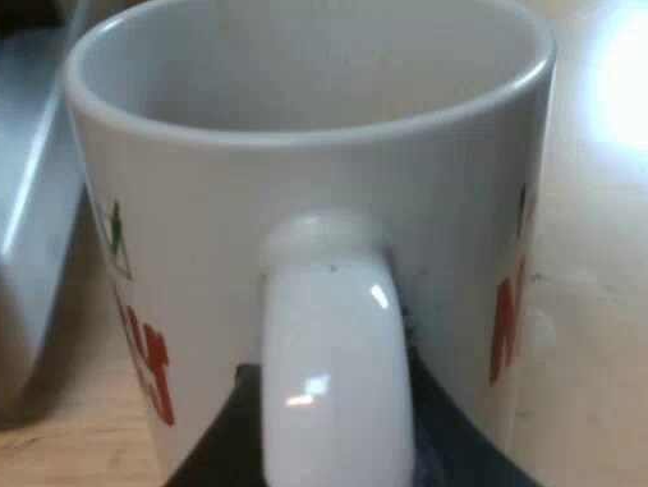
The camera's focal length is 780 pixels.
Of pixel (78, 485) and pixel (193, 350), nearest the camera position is pixel (193, 350).
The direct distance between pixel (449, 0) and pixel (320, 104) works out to 3.9 cm.
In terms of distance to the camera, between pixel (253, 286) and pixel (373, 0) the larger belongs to pixel (373, 0).
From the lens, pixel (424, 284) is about 13.3 cm away.
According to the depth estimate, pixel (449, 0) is 16.1 cm from the camera.
